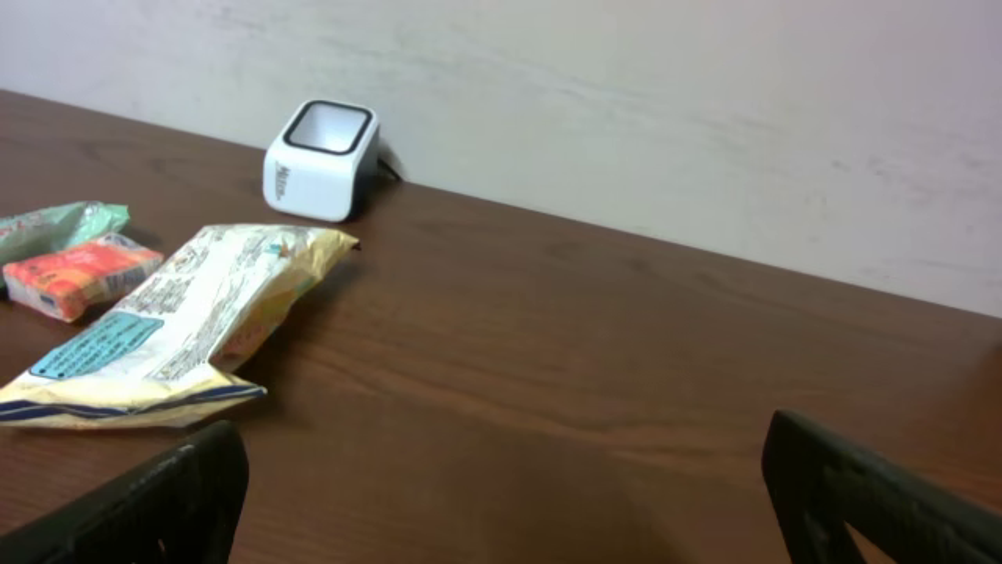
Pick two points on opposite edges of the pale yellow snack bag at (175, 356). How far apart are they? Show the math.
Physical size ≈ 19.3 cm
Edge pixels: (87, 427), (335, 230)
Size in pixels = √((335 - 87)² + (427 - 230)²) = 317 px
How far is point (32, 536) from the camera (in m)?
0.06
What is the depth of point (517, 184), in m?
0.61
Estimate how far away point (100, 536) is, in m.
0.06
